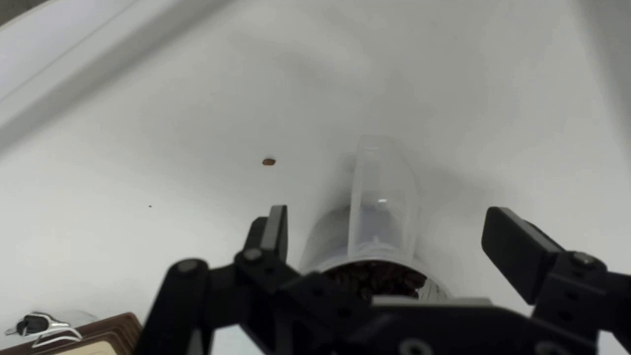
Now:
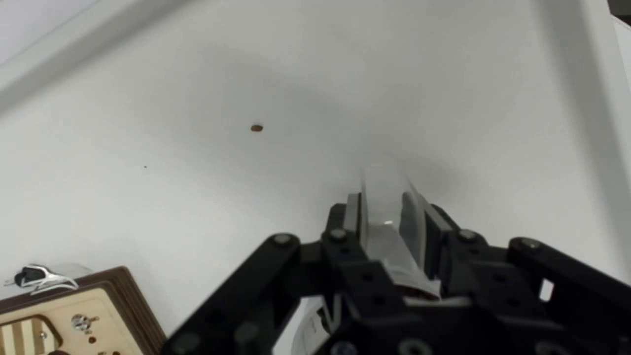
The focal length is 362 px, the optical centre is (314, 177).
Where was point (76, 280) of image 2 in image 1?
[80, 330]
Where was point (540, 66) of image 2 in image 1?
[586, 82]
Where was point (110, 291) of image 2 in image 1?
[115, 343]
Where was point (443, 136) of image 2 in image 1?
[476, 162]
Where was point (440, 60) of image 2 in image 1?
[471, 80]
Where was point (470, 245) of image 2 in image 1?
on the gripper
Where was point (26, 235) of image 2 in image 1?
[27, 282]
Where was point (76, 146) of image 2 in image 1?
[75, 187]
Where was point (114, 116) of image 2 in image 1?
[114, 154]
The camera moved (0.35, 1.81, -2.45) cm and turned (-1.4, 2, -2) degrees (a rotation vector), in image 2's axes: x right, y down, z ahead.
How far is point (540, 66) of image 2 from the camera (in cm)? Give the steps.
Match in image 1: (586, 82)
Lens distortion: small
Corrected for the turn = (586, 82) rotated by (1.4, -2, 2) degrees = (572, 84)
Shift in x = 572 - 540 = 32 px
Pixels from centre = 572 - 314 = 258 px
Depth = (focal length · move right - pixels from centre · move ahead) / shift = (362 · 0.35 - 258 · (-2.45)) / 32 = (126.7 - (-632.1)) / 32 = 758.8 / 32 = 23.7 cm
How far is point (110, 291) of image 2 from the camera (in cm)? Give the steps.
Match in image 1: (115, 343)
Lens distortion: small
Corrected for the turn = (115, 343) rotated by (1.4, -2, 2) degrees = (95, 328)
Shift in y = 328 - 291 = 37 px
Pixels from centre = 328 - 177 = 151 px
Depth = (focal length · move down - pixels from centre · move ahead) / shift = (362 · 1.81 - 151 · (-2.45)) / 37 = (655.22 - (-369.95)) / 37 = 1025.17 / 37 = 27.7 cm
